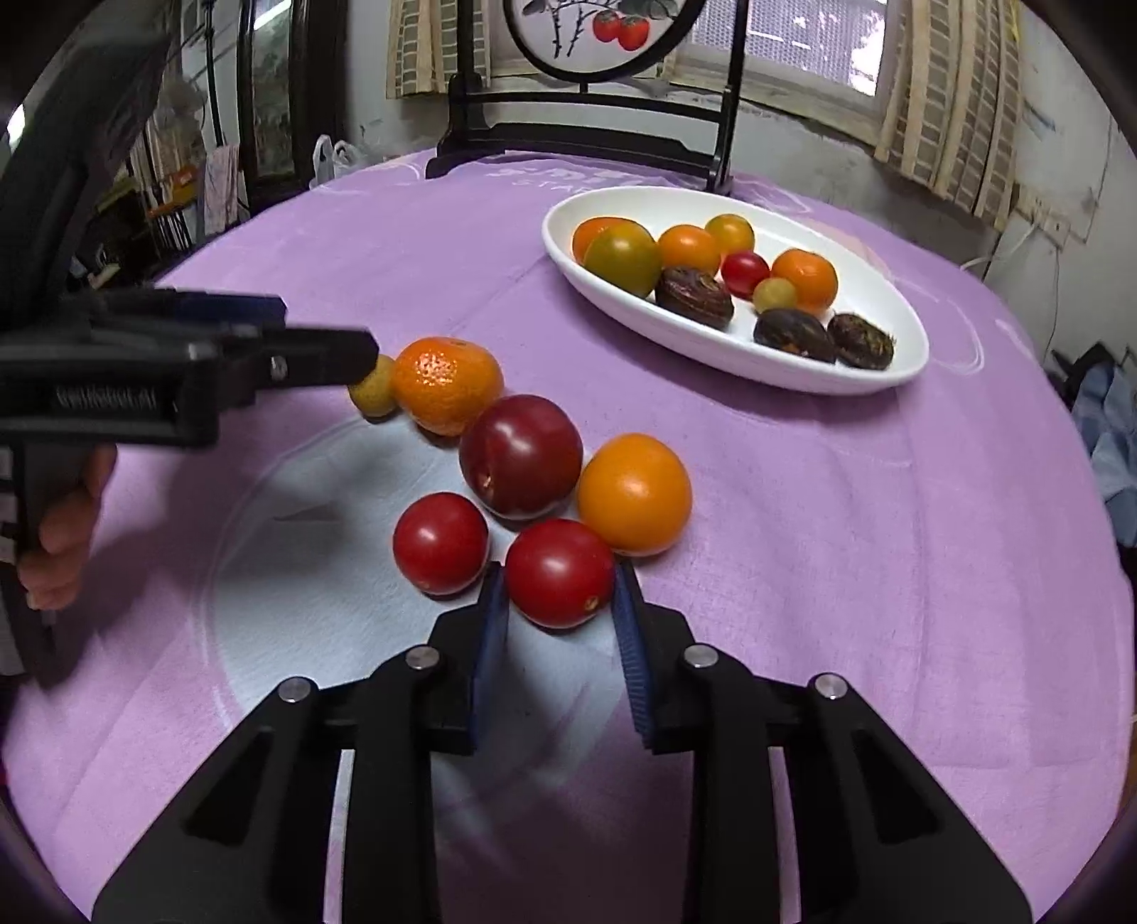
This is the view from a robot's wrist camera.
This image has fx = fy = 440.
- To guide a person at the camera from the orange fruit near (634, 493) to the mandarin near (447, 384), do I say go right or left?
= left
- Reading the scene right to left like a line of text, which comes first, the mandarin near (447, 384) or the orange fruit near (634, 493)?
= the orange fruit
